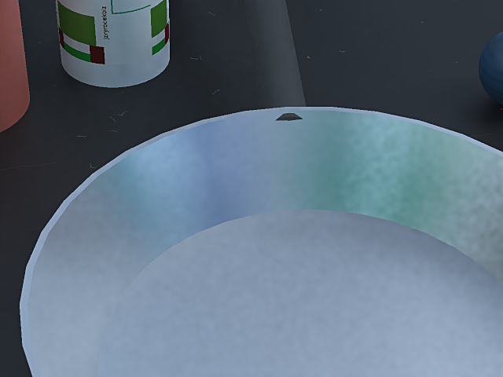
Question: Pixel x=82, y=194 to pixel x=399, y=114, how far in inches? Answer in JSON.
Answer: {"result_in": 8.0}

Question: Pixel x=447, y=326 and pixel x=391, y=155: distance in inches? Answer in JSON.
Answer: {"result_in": 3.6}

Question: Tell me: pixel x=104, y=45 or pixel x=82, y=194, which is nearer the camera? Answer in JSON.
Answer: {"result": "pixel x=82, y=194"}

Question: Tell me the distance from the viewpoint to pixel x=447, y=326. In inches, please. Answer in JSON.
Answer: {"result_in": 19.1}

